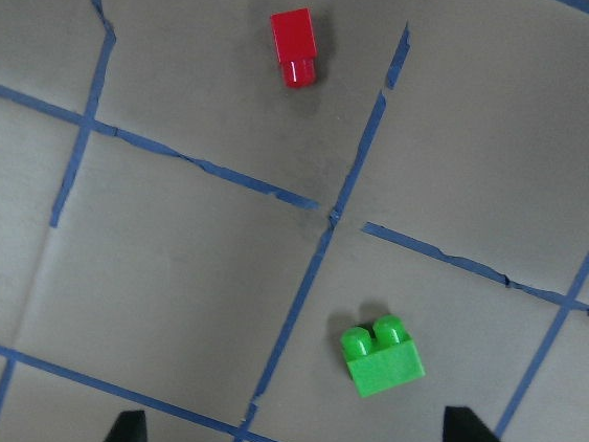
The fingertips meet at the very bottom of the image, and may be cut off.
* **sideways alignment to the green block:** 4 inches right.
